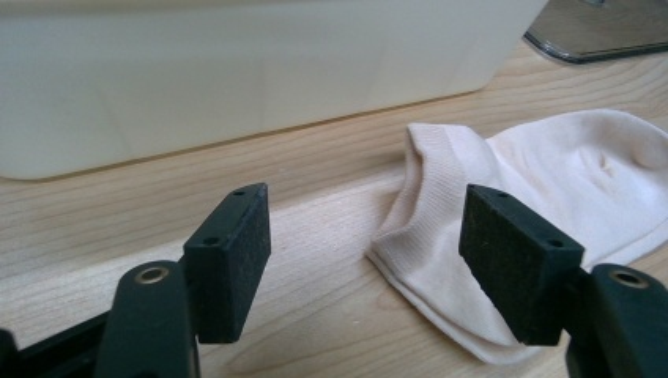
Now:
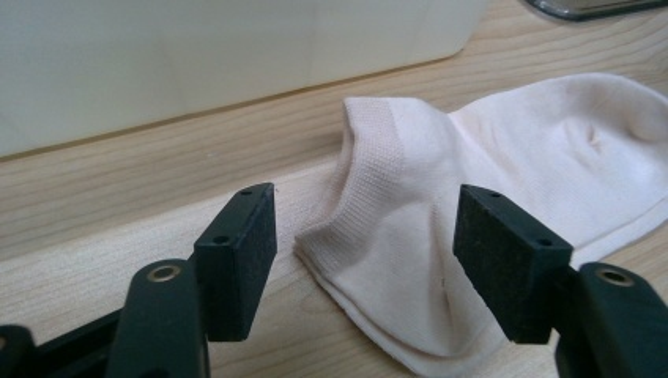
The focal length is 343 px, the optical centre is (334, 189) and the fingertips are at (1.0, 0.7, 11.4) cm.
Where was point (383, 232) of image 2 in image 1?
[446, 239]
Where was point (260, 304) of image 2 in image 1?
[341, 301]
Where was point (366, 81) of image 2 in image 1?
[407, 109]
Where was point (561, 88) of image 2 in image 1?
[578, 121]
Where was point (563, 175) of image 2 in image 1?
[583, 195]
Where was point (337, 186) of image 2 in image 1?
[407, 199]
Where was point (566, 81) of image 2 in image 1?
[582, 115]
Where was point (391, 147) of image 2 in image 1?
[454, 166]
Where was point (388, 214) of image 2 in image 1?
[450, 224]
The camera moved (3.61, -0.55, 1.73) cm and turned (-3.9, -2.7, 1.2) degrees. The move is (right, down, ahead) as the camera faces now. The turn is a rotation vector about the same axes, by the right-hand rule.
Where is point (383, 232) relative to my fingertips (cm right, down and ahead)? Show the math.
In image 1: (446, 239)
Lens distortion: small
Corrected for the turn = (446, 239) rotated by (3.9, 2.7, -1.2) degrees = (464, 213)
Parallax in x = 464 - 383 = 81 px
Pixels from centre = 464 - 334 = 130 px
Depth = (focal length × move right - pixels from centre × move ahead) / parallax = (343 × 3.61 - 130 × 1.73) / 81 = (1238.23 - 224.9) / 81 = 1013.33 / 81 = 12.5 cm
Right of the camera = (x - centre x) × depth / focal length = (383 - 334) × 12.5 / 343 = 1.8 cm
Down from the camera = (y - centre y) × depth / focal length = (232 - 189) × 12.5 / 343 = 1.6 cm
Offset = (right, down, depth) - fingertips = (1.8, 1.6, 12.5) - (1.0, 0.7, 11.4) = (0.8, 0.9, 1.1) cm
Is that point where the fingertips would close? maybe
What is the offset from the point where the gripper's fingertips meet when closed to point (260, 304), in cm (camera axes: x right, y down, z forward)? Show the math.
In image 1: (341, 301)
Lens distortion: small
Corrected for the turn = (341, 301) rotated by (3.9, 2.7, -1.2) degrees = (359, 276)
Parallax in x = 359 - 260 = 99 px
Pixels from centre = 359 - 334 = 25 px
Depth = (focal length × move right - pixels from centre × move ahead) / parallax = (343 × 3.61 - 25 × 1.73) / 99 = (1238.23 - 43.25) / 99 = 1194.98 / 99 = 12.1 cm
Right of the camera = (x - centre x) × depth / focal length = (260 - 334) × 12.1 / 343 = -2.6 cm
Down from the camera = (y - centre y) × depth / focal length = (304 - 189) × 12.1 / 343 = 4.1 cm
Offset = (right, down, depth) - fingertips = (-2.6, 4.1, 12.1) - (1.0, 0.7, 11.4) = (-3.6, 3.4, 0.7) cm
Is that point where the fingertips would close? no
